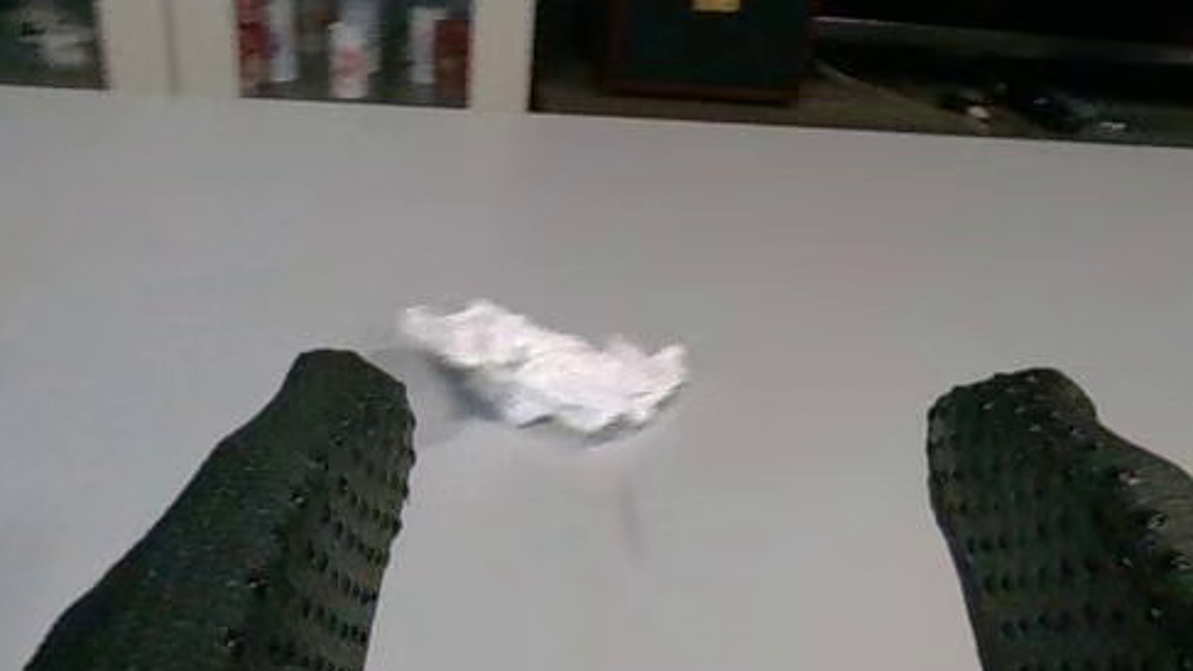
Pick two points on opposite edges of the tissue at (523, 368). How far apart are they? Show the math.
True size ≈ 9.8 cm
Endpoints: (406, 341), (666, 402)
Size in pixels = sqrt((666 - 406)^2 + (402 - 341)^2) = 267 px
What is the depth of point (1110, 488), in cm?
7.4
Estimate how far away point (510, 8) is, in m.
1.008
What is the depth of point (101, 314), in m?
0.357
